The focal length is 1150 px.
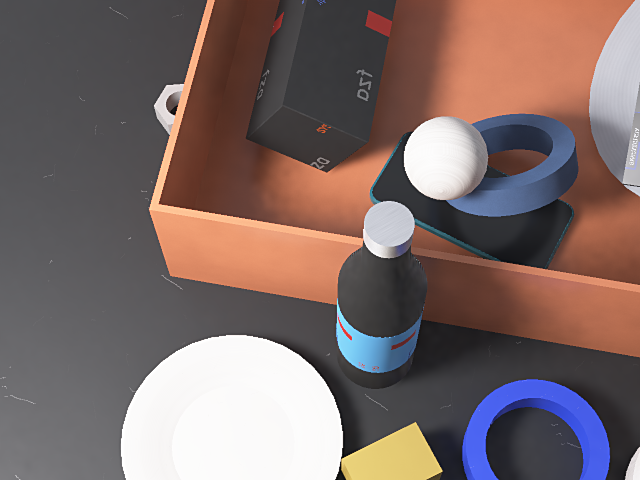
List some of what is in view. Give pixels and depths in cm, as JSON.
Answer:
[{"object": "bottle", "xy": [380, 300], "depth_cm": 73.5}]

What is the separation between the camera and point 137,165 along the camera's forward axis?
961 mm

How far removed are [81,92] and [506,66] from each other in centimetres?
36.9

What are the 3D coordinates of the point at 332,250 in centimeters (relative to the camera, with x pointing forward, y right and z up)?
(81.4, 0.9, -0.7)

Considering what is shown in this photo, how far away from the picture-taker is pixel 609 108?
96.6 centimetres

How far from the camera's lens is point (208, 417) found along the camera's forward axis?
0.866 metres

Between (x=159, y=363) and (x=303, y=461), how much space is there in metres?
0.137

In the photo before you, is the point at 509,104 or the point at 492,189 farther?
the point at 509,104

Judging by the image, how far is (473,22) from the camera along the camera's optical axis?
1.016 m

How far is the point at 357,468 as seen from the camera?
0.820 m

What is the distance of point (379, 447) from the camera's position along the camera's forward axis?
826 millimetres

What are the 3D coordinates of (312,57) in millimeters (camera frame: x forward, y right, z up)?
(894, -6, 142)

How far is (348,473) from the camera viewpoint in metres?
0.822

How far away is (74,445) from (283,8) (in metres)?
0.394

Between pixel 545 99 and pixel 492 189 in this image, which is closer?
pixel 492 189

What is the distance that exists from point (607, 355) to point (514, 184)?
0.156 meters

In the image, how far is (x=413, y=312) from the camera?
75.5 cm
